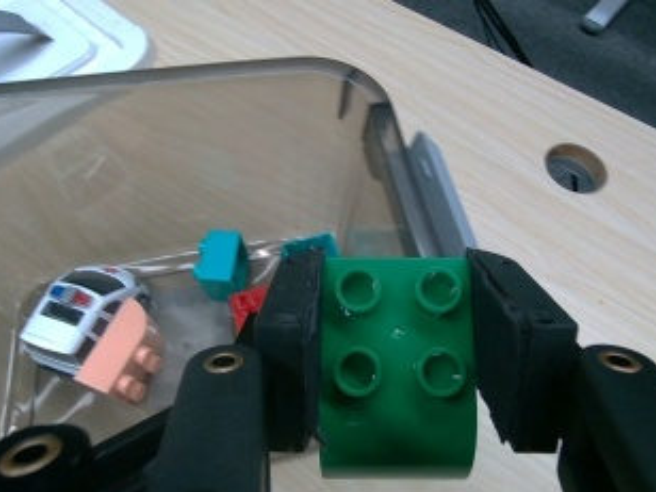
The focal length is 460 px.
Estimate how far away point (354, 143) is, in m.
0.224
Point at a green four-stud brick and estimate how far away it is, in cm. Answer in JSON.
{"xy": [395, 363], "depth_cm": 9.0}
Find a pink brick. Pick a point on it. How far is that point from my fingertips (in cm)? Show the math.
Where the fingertips would meet: at (391, 282), depth ~ 11.2 cm
Pink brick: at (122, 358), depth ~ 23.3 cm
Ahead = object depth - fingertip depth = 23.3 - 11.2 = 12.1 cm
Right of the fingertips ~ -12.6 cm
Down from the fingertips ~ 4.6 cm
Total distance = sqrt(ahead**2 + right**2 + down**2) = sqrt(12.1**2 + (-12.6)**2 + 4.6**2) = 18.1 cm
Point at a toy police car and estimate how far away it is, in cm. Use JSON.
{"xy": [75, 309], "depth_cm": 23.5}
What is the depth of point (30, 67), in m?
0.359
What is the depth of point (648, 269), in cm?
32.4
